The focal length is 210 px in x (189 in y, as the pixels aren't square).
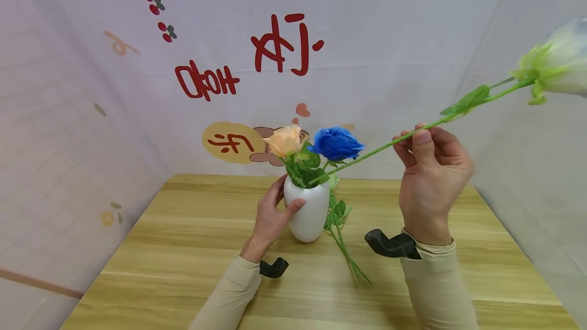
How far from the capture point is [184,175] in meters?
0.750

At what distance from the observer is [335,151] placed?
331 mm

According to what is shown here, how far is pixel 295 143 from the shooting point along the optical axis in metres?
0.361

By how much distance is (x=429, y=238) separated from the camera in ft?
0.903

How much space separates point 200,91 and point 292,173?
1.038 ft

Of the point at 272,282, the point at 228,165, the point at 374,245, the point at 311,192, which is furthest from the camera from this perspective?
the point at 228,165

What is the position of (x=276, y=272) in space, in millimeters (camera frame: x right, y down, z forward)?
(-35, 230, 411)

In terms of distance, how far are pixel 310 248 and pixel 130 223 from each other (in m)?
0.513

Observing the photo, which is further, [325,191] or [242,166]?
[242,166]

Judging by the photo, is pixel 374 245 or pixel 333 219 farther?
pixel 333 219

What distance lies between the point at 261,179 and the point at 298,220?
32.3cm

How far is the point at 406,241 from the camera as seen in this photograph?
0.974 ft

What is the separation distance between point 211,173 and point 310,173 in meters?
0.416

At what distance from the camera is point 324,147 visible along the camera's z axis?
352 mm

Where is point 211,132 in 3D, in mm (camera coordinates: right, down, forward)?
(-238, -100, 608)

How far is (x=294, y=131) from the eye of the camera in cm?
37.5

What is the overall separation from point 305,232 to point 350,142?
262 millimetres

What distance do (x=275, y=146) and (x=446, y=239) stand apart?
288mm

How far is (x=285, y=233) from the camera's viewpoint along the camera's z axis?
1.865 ft

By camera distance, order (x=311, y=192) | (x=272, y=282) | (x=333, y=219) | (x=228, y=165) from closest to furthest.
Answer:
(x=311, y=192) < (x=272, y=282) < (x=333, y=219) < (x=228, y=165)

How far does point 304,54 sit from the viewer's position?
17.43 inches

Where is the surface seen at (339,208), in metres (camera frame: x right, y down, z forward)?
(0.127, 0.140, 0.612)

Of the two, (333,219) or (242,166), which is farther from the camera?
(242,166)
